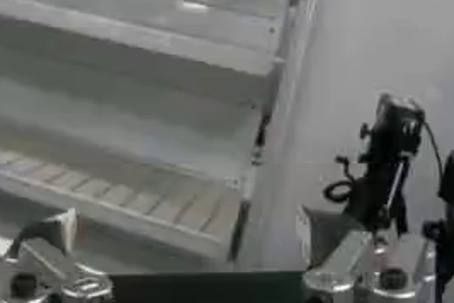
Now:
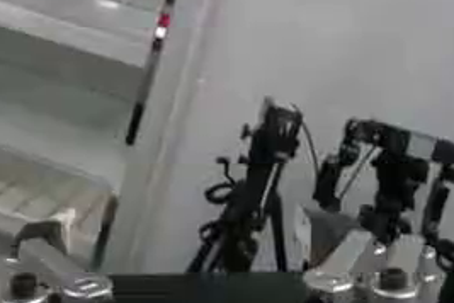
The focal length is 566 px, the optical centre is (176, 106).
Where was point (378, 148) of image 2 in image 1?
out of view
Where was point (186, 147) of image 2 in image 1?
[299, 146]
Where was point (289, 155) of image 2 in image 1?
[412, 153]
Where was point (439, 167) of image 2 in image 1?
out of view
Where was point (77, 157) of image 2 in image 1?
[196, 161]
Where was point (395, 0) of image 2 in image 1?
out of view
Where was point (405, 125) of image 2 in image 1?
out of view
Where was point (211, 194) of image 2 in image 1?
[330, 193]
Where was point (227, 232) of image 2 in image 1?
hidden
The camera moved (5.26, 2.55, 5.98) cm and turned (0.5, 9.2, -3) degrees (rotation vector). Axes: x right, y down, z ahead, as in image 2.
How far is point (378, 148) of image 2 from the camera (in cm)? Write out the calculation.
Same point in image 1: out of view, so can't triangulate
Depth ≈ 115.6 cm
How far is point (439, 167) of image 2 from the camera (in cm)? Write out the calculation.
Same point in image 1: out of view, so can't triangulate
Depth ≈ 119.2 cm
